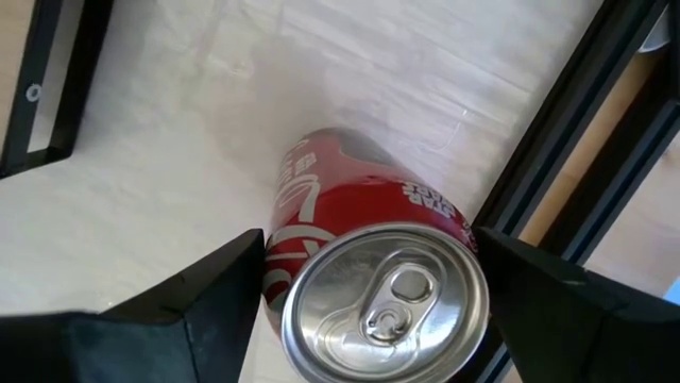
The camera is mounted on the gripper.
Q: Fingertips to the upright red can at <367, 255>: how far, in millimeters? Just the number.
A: 24
